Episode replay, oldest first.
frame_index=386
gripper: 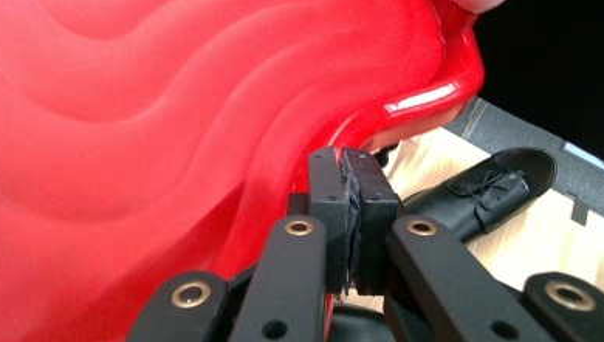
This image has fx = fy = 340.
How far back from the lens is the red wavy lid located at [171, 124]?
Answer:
The camera is 4.3 inches from the red wavy lid located at [171, 124].
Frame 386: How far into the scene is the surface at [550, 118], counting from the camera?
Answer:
Roughly 52.7 inches.
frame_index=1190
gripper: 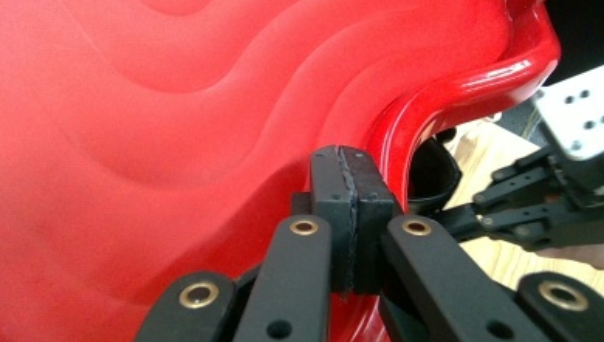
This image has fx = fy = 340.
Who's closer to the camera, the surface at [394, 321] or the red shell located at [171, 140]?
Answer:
That would be the surface at [394, 321].
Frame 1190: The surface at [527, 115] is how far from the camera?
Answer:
Depth: 58.1 inches.
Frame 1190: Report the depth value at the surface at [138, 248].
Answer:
Looks like 4.3 inches.
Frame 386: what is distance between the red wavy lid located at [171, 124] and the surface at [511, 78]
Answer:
I'd say 58.5 inches.
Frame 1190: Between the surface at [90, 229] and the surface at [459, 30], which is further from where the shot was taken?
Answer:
The surface at [459, 30].
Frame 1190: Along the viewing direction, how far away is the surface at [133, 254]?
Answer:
The surface at [133, 254] sits about 4.3 inches away.
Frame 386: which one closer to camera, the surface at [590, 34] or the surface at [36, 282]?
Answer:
The closer one is the surface at [36, 282].
